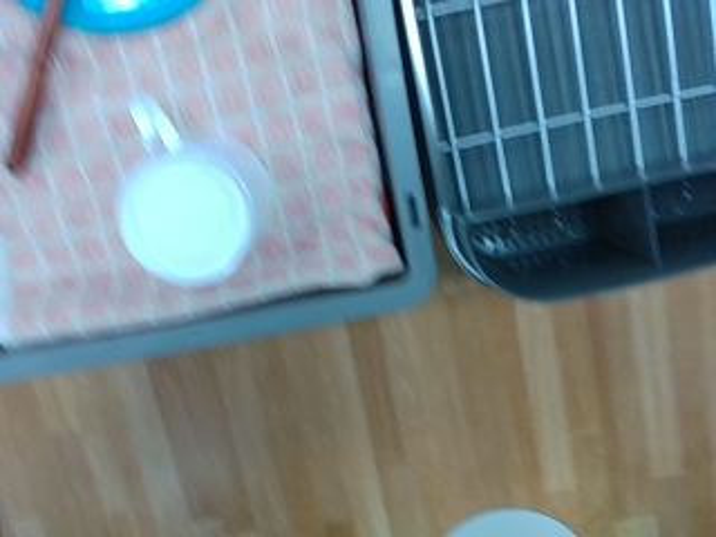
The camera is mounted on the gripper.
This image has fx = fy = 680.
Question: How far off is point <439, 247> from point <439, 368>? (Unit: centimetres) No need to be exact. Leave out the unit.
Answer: 10

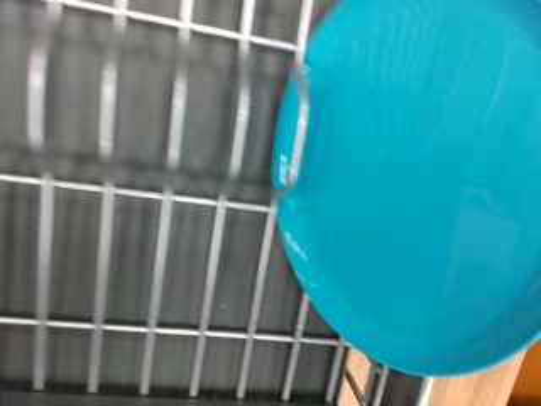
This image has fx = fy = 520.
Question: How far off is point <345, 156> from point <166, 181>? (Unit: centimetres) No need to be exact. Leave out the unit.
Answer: 11

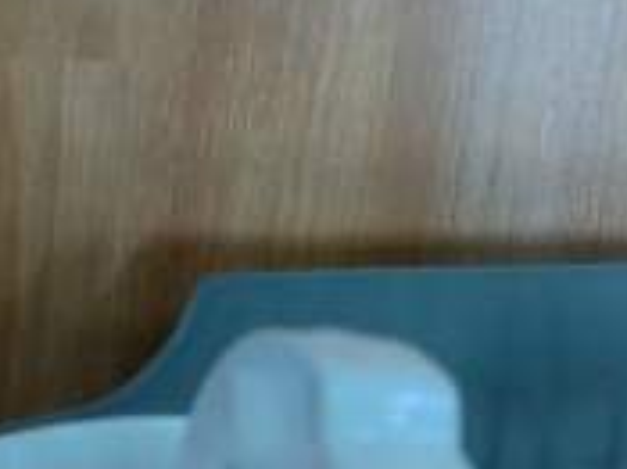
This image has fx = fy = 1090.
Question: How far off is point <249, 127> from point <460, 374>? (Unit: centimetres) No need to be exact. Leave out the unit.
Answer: 7

